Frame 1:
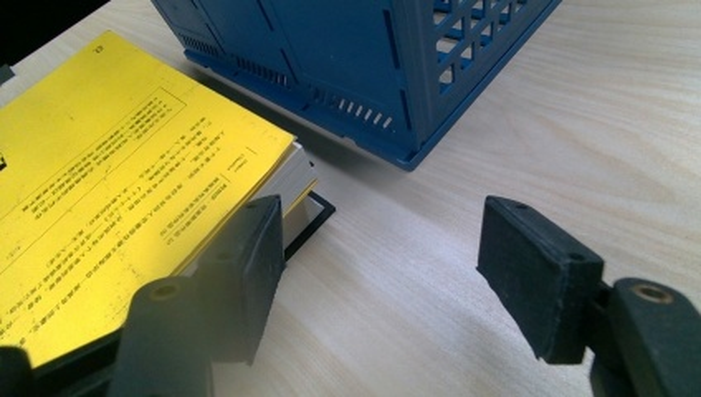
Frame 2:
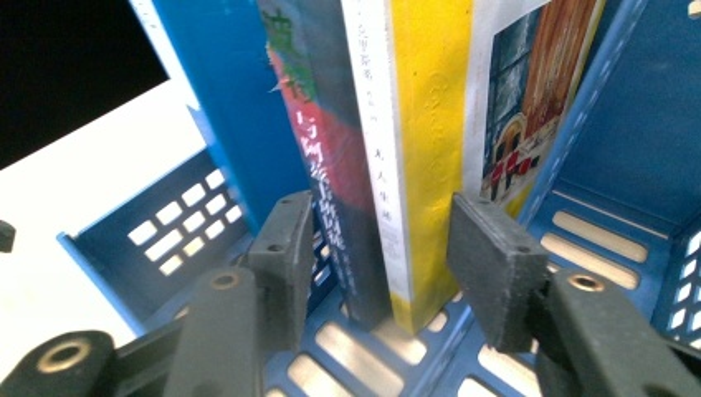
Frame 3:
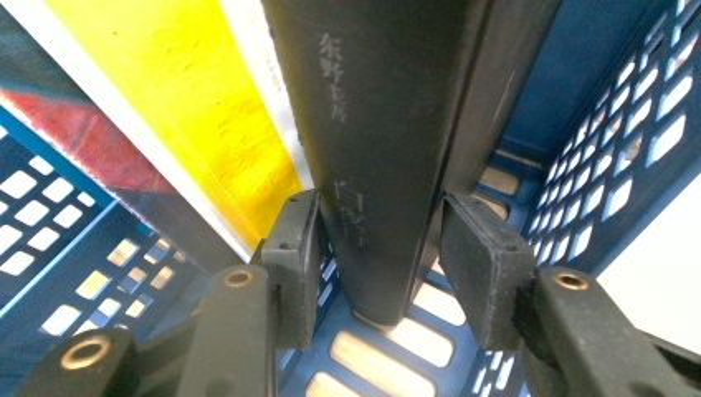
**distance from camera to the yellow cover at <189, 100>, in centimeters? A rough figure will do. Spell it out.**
Eleven centimetres

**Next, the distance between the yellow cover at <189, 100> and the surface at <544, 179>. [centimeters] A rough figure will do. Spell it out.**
Twenty-one centimetres

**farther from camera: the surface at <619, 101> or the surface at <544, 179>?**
The surface at <544, 179>

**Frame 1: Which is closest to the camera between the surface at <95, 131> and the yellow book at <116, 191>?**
The yellow book at <116, 191>

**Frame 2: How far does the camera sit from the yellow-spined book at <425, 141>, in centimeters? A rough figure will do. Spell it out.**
Thirteen centimetres

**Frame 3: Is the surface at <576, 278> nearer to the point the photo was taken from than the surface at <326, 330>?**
Yes

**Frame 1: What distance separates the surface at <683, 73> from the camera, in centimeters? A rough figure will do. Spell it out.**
Seventeen centimetres

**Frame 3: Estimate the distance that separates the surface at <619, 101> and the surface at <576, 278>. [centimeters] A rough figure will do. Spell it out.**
Twelve centimetres

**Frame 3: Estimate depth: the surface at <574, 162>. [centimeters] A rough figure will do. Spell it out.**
Eighteen centimetres

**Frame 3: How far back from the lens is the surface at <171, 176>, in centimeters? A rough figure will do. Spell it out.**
Twelve centimetres

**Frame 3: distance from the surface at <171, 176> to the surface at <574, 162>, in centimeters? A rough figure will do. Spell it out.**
Eighteen centimetres

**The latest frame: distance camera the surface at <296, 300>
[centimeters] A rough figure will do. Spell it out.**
Eight centimetres

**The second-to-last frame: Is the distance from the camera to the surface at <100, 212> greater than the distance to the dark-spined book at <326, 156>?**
Yes

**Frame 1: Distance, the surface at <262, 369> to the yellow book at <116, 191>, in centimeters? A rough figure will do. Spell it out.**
Nine centimetres

